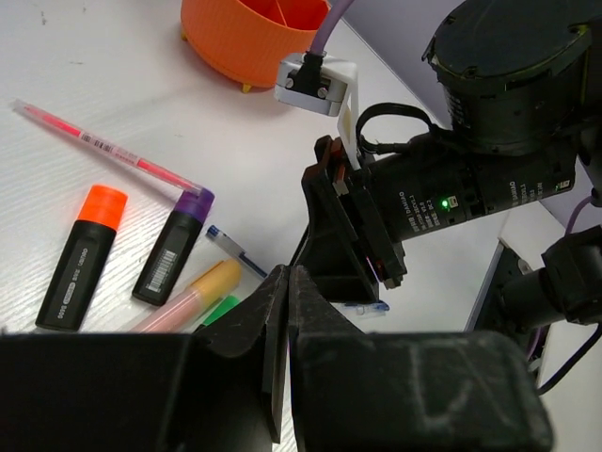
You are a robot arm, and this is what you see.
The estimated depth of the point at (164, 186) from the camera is 31 cm.
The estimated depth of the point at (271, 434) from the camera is 9 cm.
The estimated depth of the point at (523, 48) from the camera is 14 cm.
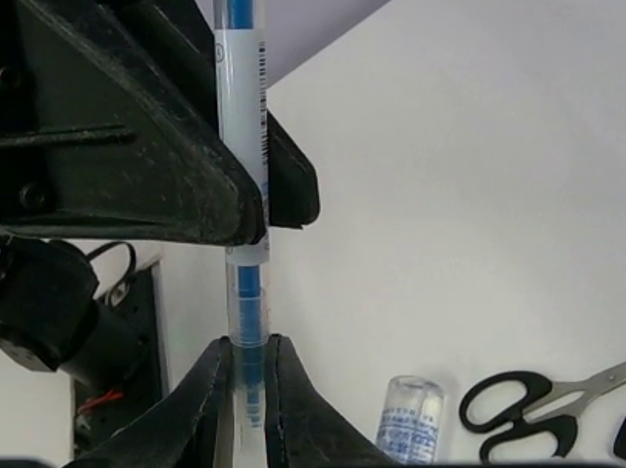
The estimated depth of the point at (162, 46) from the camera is 15 cm.
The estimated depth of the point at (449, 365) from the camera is 36 cm.
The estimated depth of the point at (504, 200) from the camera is 42 cm.
